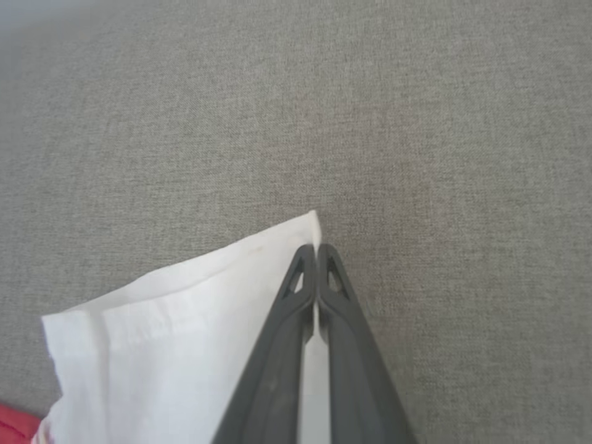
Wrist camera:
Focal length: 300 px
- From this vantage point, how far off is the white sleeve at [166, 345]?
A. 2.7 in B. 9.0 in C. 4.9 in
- C
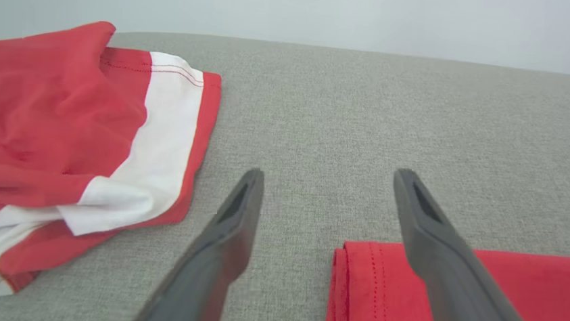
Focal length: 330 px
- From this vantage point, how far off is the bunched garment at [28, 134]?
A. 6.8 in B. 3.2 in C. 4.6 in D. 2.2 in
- A
